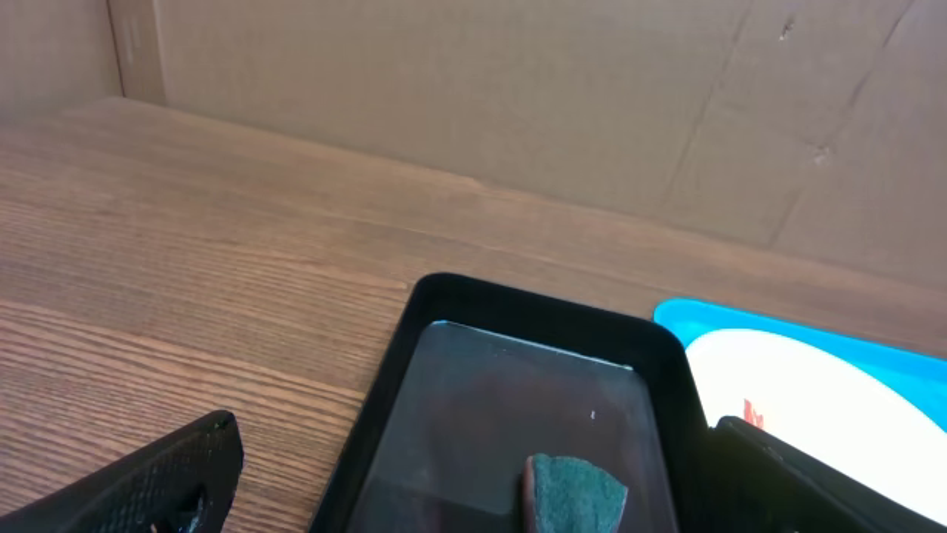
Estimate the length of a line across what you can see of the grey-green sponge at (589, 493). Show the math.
Actual span ≈ 5.0 cm
Edges: (528, 493), (628, 493)
Apparent span = 628 - 528 = 100 px
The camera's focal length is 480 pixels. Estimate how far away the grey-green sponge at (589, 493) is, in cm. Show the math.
Distance from the camera = focal length · actual span / apparent span = 480 · 5.0 / 100 = 24.0 cm
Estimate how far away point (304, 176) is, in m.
0.53
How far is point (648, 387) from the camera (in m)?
0.34
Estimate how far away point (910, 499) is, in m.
0.30
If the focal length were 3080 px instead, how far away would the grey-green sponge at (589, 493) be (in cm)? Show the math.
Distance from the camera = focal length · actual span / apparent span = 3080 · 5.0 / 100 = 154.0 cm
